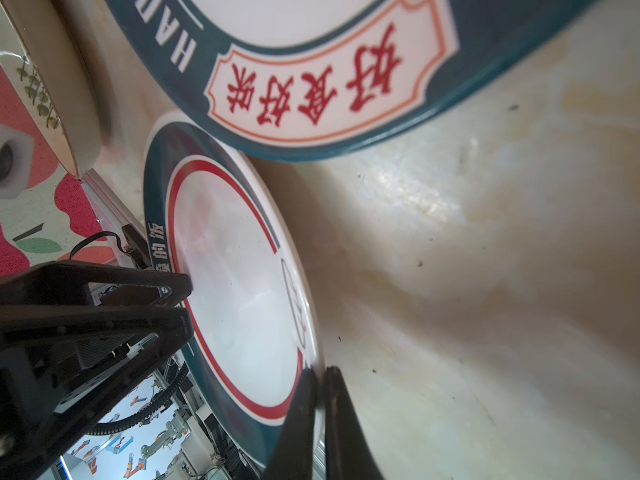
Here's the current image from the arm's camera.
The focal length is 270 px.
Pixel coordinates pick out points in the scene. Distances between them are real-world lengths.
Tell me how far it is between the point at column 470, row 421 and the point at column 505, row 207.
I'd say 8.1 centimeters.
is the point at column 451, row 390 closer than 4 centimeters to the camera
Nope
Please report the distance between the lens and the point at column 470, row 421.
10.0 centimeters or so.
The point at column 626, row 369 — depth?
Its depth is about 6.0 centimeters.
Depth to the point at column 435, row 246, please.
About 7.6 centimeters.
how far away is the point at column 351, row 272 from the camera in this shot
10.4 centimeters from the camera.
